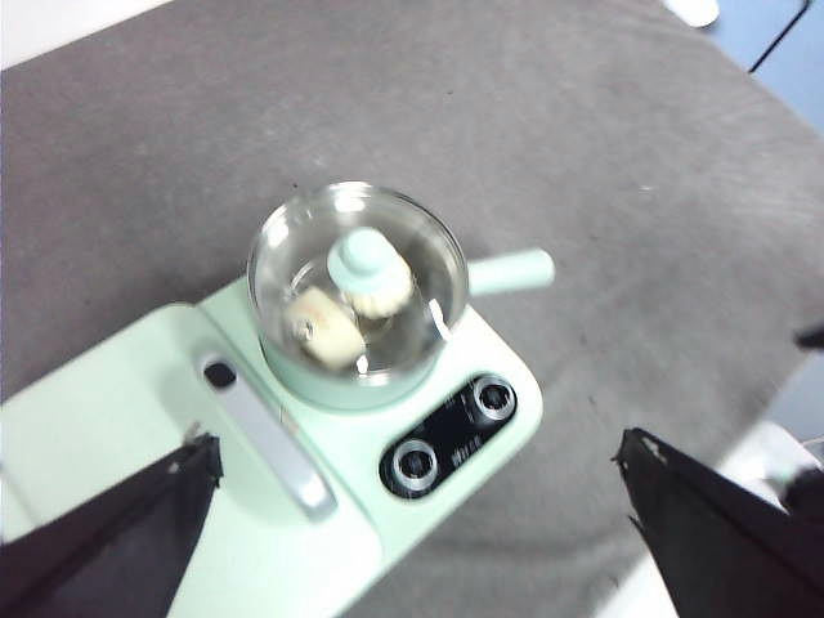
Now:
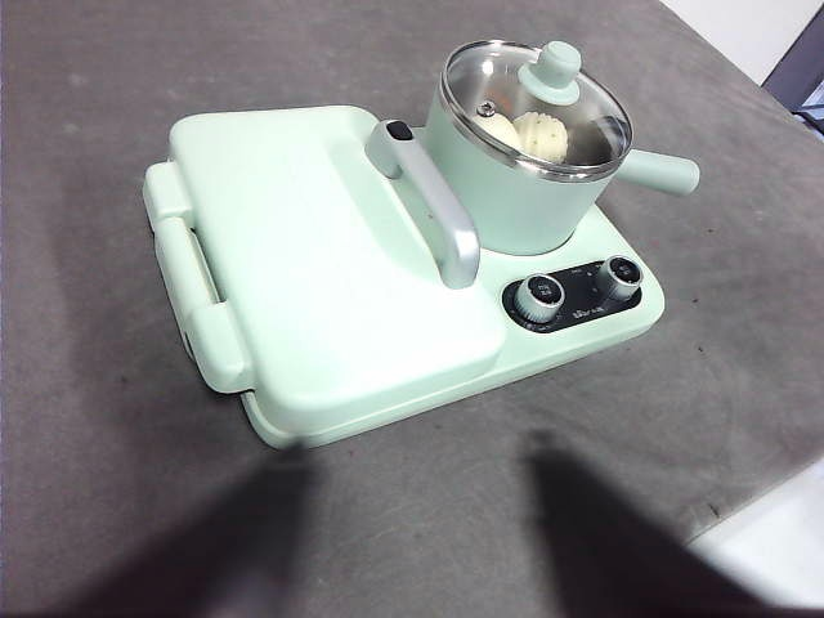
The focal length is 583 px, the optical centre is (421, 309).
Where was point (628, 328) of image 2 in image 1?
[512, 446]
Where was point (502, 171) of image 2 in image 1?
[338, 384]
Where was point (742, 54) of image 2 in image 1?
out of view
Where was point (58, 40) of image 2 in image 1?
out of view
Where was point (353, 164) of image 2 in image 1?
[189, 395]
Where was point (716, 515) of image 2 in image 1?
[616, 585]
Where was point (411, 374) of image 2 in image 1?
out of view
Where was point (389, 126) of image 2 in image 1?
[208, 371]
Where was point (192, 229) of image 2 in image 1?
hidden
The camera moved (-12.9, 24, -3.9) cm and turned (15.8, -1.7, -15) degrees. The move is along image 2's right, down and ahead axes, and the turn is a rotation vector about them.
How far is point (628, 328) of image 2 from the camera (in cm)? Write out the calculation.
Match in image 1: (512, 446)
Lens distortion: small
Without the rotation = (512, 446) rotated by (-15.8, 1.7, 15) degrees = (475, 657)
Parallax in y = 657 - 328 = 329 px
Pixels from centre = 657 - 309 = 348 px
Depth = (focal length · move down - pixels from centre · move ahead) / parallax = (583 · 24 - 348 · (-3.9)) / 329 = (13992 - (-1357.2)) / 329 = 15349.2 / 329 = 46.7 cm
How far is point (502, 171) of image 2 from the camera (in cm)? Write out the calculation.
Match in image 1: (338, 384)
Lens distortion: small
Without the rotation = (338, 384) rotated by (-15.8, 1.7, 15) degrees = (311, 531)
Parallax in y = 531 - 171 = 360 px
Pixels from centre = 531 - 309 = 222 px
Depth = (focal length · move down - pixels from centre · move ahead) / parallax = (583 · 24 - 222 · (-3.9)) / 360 = (13992 - (-865.8)) / 360 = 14857.8 / 360 = 41.3 cm
